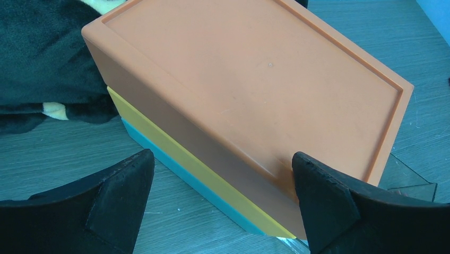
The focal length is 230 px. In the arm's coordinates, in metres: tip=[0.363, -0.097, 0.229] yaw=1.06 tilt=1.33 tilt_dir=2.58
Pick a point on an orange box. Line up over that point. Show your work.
Orange box: at (255, 79)
Going straight down, the gripper lands at: (194, 202)
Gap right in the picture ≈ 0.025 m
Gap up in the picture ≈ 0.062 m
Picture right, in the arm's axes = (cos(yaw), sin(yaw)) = (cos(1.06), sin(1.06)) = (0.489, 0.872)
Picture up, in the arm's axes = (-sin(yaw), cos(yaw)) = (-0.872, 0.489)
Move = gap right × picture right + gap up × picture up = 0.025 × (0.489, 0.872) + 0.062 × (-0.872, 0.489) = (-0.042, 0.052) m
Goal = tip + move = (0.363, -0.097) + (-0.042, 0.052) = (0.321, -0.045) m
Distance to move = √((-0.042)² + 0.052²) = 0.067 m
Lined up before moving (within 0.02 m)? 0.067 ≥ 0.02, so no
